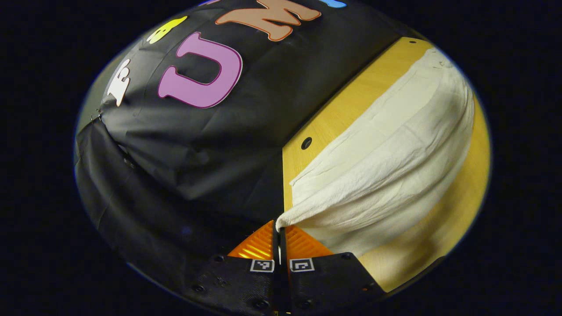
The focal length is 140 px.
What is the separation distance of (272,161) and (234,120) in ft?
0.921

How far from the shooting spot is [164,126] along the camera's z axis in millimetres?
397

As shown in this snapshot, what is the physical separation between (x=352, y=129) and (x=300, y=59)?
0.320 metres

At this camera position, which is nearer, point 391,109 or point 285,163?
point 391,109

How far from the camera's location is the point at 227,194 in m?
0.636

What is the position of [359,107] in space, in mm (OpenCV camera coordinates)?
(233, -180, 343)

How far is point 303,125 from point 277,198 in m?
0.433

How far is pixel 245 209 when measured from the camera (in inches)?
27.45

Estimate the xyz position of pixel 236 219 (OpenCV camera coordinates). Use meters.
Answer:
(-0.235, 0.352, 0.661)

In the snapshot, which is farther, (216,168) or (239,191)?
(239,191)

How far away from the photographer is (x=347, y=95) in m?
0.424

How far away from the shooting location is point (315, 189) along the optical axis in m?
0.331

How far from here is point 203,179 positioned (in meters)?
0.563

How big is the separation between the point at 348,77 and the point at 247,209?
2.808 feet

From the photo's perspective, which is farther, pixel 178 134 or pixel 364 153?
pixel 178 134

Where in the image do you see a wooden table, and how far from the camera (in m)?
(347, 109), 0.391 m

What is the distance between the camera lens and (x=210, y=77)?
1.116 feet

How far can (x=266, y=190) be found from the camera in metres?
0.695
